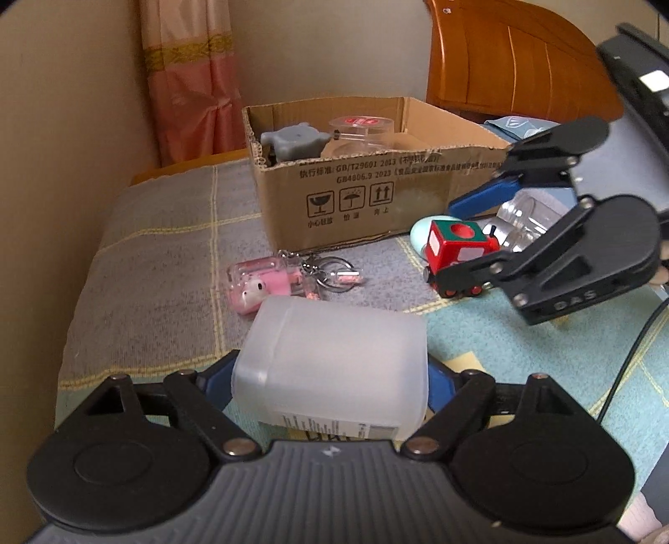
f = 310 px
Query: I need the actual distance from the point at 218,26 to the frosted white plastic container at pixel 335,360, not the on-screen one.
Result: 76.7 cm.
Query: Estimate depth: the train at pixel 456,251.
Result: 18.7 cm.
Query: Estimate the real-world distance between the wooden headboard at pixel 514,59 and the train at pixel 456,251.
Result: 127.4 cm.
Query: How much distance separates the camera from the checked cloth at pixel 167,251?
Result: 24.8 cm.
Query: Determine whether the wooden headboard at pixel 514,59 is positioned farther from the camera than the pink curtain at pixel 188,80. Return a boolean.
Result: True
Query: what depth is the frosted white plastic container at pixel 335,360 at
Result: 12.6 cm.
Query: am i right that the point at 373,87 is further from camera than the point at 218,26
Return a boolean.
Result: True
